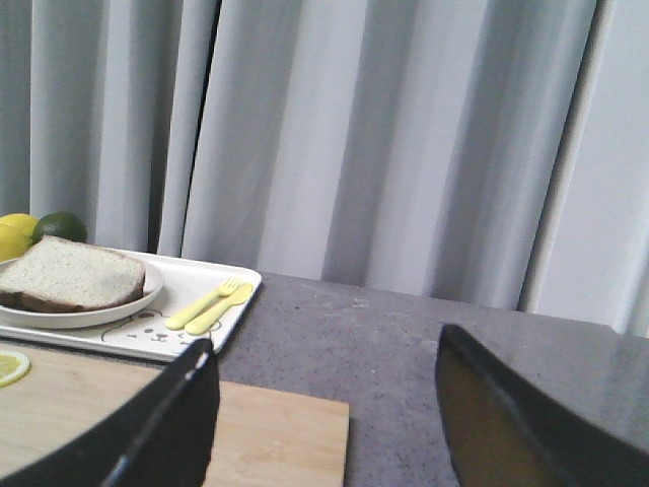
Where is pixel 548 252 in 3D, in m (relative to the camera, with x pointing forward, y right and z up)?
(0.716, 0.323, -0.029)

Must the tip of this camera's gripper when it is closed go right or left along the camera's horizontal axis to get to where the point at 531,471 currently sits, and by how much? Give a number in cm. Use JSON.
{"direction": "right", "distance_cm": 2.5}

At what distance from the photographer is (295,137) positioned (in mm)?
743

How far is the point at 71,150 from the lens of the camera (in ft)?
2.547

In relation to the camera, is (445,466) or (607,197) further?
(607,197)

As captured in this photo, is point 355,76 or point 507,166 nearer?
point 355,76

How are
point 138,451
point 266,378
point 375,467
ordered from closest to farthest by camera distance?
point 138,451 → point 375,467 → point 266,378

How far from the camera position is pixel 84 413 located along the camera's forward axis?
0.379 m

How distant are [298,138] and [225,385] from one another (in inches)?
16.24

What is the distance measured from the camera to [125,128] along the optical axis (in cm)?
72.7

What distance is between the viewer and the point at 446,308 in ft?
2.359

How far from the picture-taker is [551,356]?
2.014 ft

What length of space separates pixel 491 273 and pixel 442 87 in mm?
285

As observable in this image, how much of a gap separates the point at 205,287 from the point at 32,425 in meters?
0.319

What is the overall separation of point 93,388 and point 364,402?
0.235 meters

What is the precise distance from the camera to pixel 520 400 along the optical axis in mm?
80

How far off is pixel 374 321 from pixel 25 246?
45.7 centimetres

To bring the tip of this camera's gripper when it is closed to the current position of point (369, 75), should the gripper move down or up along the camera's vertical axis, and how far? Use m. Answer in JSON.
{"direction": "up", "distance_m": 0.250}

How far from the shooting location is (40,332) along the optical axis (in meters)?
0.503

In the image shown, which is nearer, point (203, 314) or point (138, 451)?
point (138, 451)

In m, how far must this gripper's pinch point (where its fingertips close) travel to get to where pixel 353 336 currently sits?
0.489

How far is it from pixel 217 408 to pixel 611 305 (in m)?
0.764

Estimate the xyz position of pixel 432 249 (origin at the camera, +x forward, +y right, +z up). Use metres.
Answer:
(0.745, 0.166, -0.026)

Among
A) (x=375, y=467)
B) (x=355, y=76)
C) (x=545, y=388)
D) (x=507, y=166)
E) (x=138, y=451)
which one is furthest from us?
(x=507, y=166)

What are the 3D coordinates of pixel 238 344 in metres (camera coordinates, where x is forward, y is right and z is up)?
(0.543, -0.090, -0.122)

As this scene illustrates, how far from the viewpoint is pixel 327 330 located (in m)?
0.604

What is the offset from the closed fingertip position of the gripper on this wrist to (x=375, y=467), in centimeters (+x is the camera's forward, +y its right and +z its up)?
(26.7, 3.8, -14.7)
